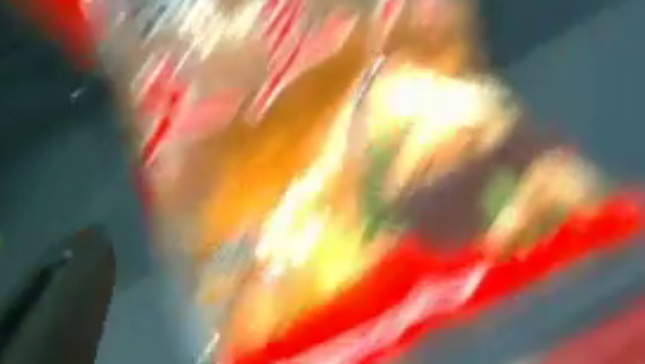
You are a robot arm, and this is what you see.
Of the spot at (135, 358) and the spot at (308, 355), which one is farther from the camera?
the spot at (135, 358)
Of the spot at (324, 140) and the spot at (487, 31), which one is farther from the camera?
the spot at (487, 31)
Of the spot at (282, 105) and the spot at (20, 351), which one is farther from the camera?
the spot at (282, 105)
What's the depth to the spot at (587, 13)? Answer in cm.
37.1 cm
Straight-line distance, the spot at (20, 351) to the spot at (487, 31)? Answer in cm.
32.9 cm
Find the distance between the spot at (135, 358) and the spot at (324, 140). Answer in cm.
13.4 cm
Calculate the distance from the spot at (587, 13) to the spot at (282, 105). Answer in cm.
16.8 cm
